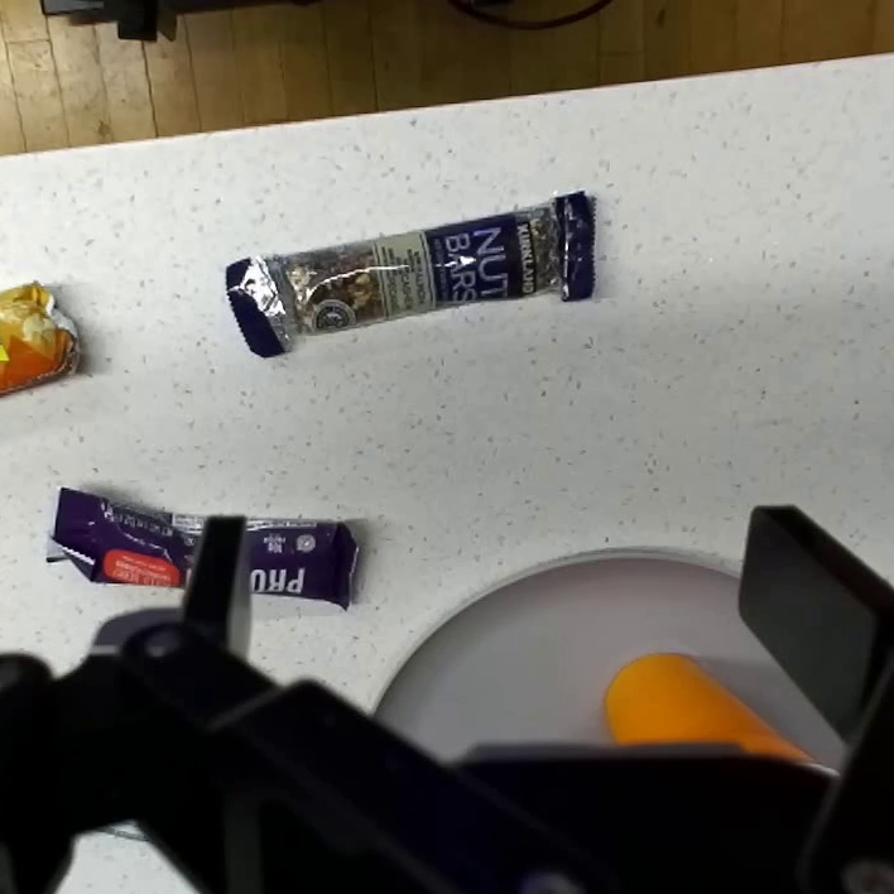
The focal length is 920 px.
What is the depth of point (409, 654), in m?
0.46
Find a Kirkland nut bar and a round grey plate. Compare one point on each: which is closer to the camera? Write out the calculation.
Kirkland nut bar: at (409, 272), depth ≈ 40.1 cm
Round grey plate: at (517, 655), depth ≈ 48.0 cm
Compare the depths: 40.1 < 48.0
Answer: Kirkland nut bar
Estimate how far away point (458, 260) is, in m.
0.40
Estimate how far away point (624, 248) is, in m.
0.42
